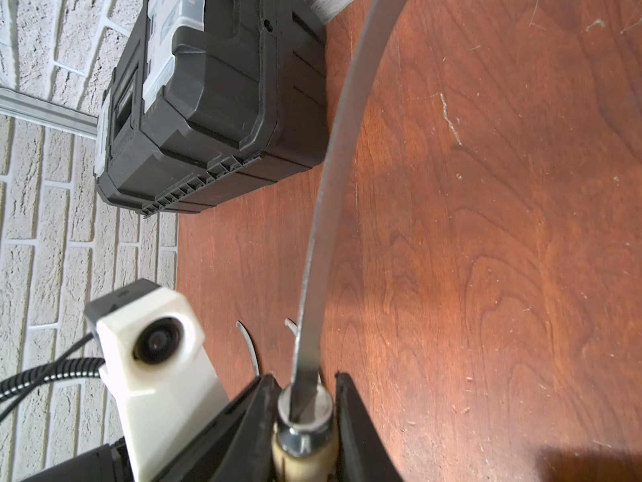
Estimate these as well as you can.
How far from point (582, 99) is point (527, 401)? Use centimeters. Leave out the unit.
20
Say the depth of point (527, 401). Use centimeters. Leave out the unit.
20
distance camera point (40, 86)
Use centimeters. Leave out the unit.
49
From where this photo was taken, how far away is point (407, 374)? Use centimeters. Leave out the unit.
25
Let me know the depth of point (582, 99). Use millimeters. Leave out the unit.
189
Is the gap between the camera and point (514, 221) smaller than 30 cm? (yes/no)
yes
